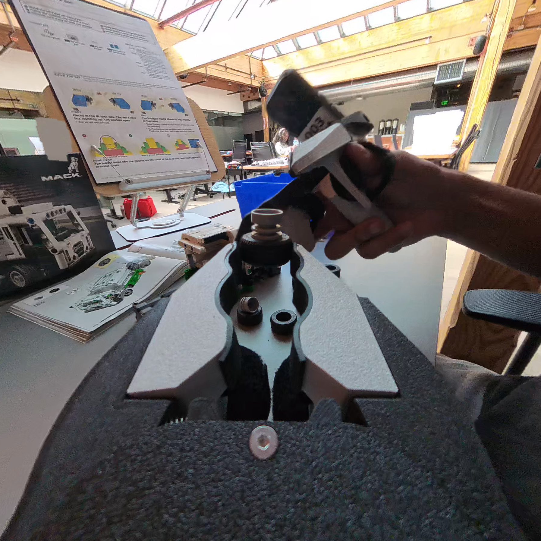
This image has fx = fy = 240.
1. How far off is the open booklet seen at (103, 291) from whoever took this picture? Give it in centimeters.
35.6 centimeters
2. What's the depth of the partly built white truck seen at (203, 244) in this frame? Give it in centimeters.
29.8 centimeters
3. From the camera, how far is the grey wheel hub seen at (266, 224)? Give it in centimeters.
12.9 centimeters
